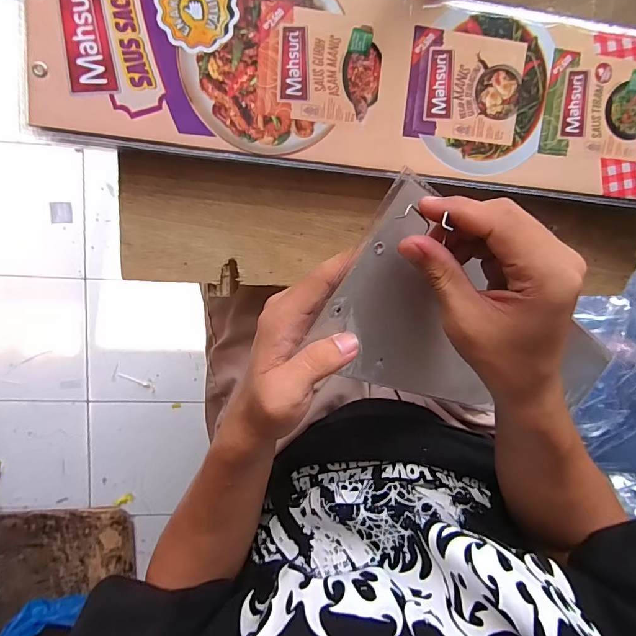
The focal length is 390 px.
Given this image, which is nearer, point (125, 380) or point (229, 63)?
point (229, 63)

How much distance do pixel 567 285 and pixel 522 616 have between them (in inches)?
7.17

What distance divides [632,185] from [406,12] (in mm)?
233

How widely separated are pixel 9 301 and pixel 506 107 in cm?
123.3

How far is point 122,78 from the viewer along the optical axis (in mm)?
271

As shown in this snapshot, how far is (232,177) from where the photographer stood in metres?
0.316

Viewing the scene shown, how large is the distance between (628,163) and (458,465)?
1.020ft

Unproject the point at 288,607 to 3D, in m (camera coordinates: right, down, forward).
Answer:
(-0.015, 0.172, 0.264)

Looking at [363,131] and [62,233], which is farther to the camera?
[62,233]

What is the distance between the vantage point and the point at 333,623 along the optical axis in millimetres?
240

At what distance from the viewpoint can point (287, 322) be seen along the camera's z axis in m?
0.239

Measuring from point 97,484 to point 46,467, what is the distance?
0.148m

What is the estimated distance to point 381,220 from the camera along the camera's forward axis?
0.220 meters

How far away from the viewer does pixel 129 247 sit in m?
0.327

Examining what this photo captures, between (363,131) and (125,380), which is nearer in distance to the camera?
(363,131)

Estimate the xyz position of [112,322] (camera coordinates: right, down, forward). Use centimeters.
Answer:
(-52.6, -0.2, 108.8)

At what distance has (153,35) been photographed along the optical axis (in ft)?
0.862

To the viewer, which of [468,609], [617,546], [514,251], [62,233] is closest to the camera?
[514,251]

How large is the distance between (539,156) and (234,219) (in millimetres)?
254

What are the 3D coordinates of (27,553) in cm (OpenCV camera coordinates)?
(-78.5, 62.7, 124.3)

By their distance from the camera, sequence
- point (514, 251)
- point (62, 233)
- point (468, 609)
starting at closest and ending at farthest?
point (514, 251) < point (468, 609) < point (62, 233)

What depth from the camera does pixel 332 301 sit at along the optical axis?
0.235 m

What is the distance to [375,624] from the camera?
236 mm
